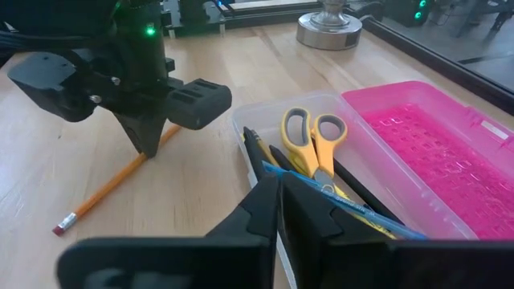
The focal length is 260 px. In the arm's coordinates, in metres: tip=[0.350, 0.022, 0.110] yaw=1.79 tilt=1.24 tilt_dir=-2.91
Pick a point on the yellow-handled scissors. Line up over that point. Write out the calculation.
Yellow-handled scissors: at (315, 159)
Spot straight below the gripper: below the picture
Offset right in the picture ≈ 0.044 m
Offset up in the picture ≈ 0.116 m
Picture right, in the arm's axes = (cos(yaw), sin(yaw)) = (cos(1.79), sin(1.79)) = (-0.217, 0.976)
Picture up, in the arm's axes = (-sin(yaw), cos(yaw)) = (-0.976, -0.217)
Move = offset right * picture right + offset up * picture up = 0.044 * (-0.217, 0.976) + 0.116 * (-0.976, -0.217) = (-0.123, 0.018) m
Goal = tip + move = (0.350, 0.022) + (-0.123, 0.018) = (0.227, 0.040) m
Length of the move = sqrt((-0.123)^2 + 0.018^2) = 0.124 m
Lined up to begin with (within 0.02 m)? 0.124 >= 0.02, so no
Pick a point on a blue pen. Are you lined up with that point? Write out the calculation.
Blue pen: at (359, 209)
Spot straight below the gripper: below the picture
Offset right in the picture ≈ 0.074 m
Offset up in the picture ≈ 0.062 m
Picture right, in the arm's axes = (cos(yaw), sin(yaw)) = (cos(1.79), sin(1.79)) = (-0.217, 0.976)
Picture up, in the arm's axes = (-sin(yaw), cos(yaw)) = (-0.976, -0.217)
Move = offset right * picture right + offset up * picture up = 0.074 * (-0.217, 0.976) + 0.062 * (-0.976, -0.217) = (-0.077, 0.059) m
Goal = tip + move = (0.350, 0.022) + (-0.077, 0.059) = (0.273, 0.081) m
Length of the move = sqrt((-0.077)^2 + 0.059^2) = 0.097 m
Lined up (within 0.02 m)? 0.097 >= 0.02, so no
